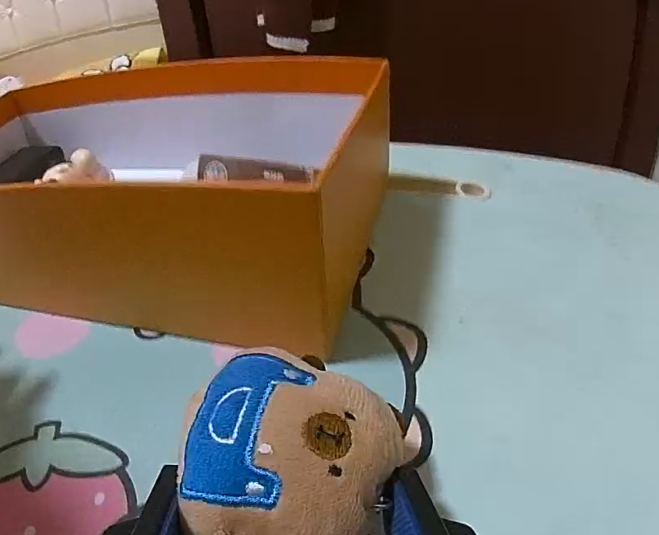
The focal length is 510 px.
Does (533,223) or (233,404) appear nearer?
(233,404)

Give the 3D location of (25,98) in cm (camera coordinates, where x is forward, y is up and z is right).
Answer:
(26.9, 11.6, -18.7)

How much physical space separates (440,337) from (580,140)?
27.80 inches

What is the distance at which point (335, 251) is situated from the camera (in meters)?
0.156

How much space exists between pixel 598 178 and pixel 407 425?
20.6 cm

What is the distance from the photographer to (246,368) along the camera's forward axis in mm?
113

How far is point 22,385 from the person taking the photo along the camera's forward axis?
0.543 feet

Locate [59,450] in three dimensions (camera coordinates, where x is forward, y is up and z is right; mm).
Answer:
(143, -58, -89)

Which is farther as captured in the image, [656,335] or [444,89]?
[444,89]

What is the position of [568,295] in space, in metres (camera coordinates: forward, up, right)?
(0.193, -0.008, 0.099)

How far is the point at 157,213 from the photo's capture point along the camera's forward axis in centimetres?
14.2

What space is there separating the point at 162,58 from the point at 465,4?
1.566 feet

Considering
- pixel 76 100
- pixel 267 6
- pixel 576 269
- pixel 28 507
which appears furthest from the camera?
pixel 267 6

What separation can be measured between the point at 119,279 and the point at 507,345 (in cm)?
14.0

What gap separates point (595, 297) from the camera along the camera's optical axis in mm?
192

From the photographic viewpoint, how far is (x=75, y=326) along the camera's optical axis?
19.0cm

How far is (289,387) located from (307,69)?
0.169 metres

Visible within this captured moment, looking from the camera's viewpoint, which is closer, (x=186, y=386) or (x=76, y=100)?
(x=186, y=386)

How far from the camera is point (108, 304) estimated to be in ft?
0.586

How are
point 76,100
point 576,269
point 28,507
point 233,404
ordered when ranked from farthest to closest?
point 76,100
point 576,269
point 28,507
point 233,404

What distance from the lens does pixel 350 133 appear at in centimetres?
15.7

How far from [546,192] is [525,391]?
0.137 meters

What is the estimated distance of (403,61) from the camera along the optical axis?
724mm
